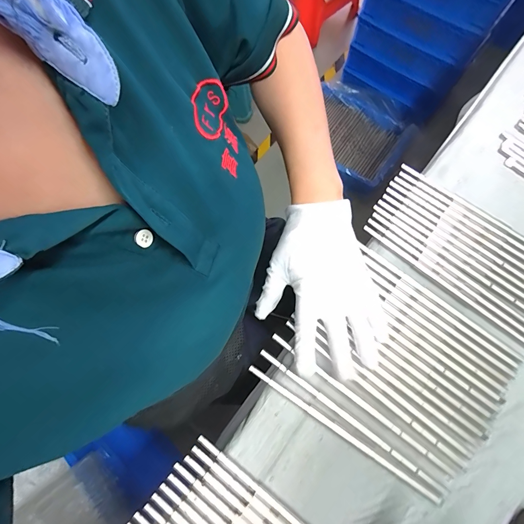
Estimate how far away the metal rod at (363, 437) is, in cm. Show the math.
Edges: (254, 365), (440, 499)
Real size ≈ 22.0 cm
Apparent size = √((440 − 254)² + (499 − 365)²) = 229 px
Focal length ≈ 300 px
Depth = focal length × real size / apparent size = 300 × 22.0 / 229 = 28.8 cm
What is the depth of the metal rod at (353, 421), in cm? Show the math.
Edges: (276, 337), (461, 467)
Real size ≈ 21.9 cm
Apparent size = √((461 − 276)² + (467 − 337)²) = 226 px
Depth = focal length × real size / apparent size = 300 × 21.9 / 226 = 29.1 cm
